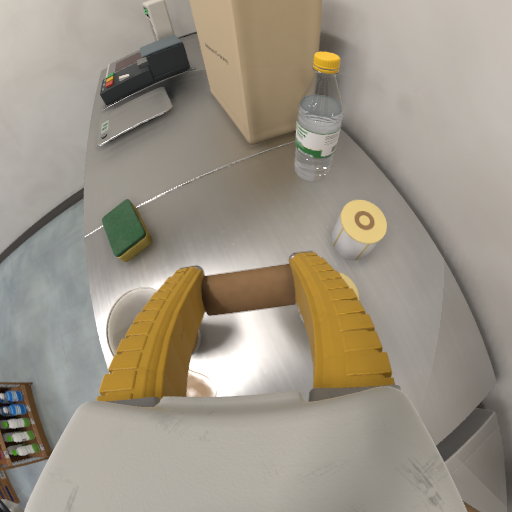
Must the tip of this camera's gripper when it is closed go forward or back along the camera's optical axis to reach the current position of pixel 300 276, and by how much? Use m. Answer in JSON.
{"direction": "back", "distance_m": 0.036}

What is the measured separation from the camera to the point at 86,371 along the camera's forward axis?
1093 mm

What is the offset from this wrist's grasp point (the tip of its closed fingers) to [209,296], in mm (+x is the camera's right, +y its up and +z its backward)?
(-25, -10, 14)

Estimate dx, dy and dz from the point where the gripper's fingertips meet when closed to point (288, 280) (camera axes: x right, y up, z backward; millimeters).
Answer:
(27, 1, 15)

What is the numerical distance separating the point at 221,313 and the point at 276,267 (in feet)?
0.16

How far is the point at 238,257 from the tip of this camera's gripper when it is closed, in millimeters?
185

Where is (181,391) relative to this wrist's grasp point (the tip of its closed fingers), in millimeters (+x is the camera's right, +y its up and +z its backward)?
(-25, -39, 83)

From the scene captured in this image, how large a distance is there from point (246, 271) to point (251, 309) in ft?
0.09

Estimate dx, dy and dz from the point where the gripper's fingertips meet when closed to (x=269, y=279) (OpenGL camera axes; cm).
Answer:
(1.4, 0.2, 1.4)

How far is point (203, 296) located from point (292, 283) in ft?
0.19

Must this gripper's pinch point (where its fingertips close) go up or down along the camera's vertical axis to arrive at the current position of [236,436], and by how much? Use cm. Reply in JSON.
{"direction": "down", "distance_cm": 1.8}

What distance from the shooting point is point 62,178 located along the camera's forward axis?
4.364 feet

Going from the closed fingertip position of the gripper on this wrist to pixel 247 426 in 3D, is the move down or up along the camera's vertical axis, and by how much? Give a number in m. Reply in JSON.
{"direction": "down", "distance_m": 0.017}

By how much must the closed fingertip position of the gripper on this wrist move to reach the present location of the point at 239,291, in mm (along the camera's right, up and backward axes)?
(-5, -6, 15)

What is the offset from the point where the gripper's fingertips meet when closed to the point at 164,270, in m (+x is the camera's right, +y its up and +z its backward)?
(-0.136, -0.006, -0.185)

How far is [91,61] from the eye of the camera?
2.603ft

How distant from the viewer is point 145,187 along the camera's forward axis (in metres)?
0.42

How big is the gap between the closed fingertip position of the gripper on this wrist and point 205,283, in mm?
30

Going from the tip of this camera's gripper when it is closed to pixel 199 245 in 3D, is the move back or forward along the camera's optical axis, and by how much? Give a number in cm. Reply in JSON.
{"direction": "forward", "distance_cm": 19.6}

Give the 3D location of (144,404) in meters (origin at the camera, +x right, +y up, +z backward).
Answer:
(-0.031, -0.042, -0.054)
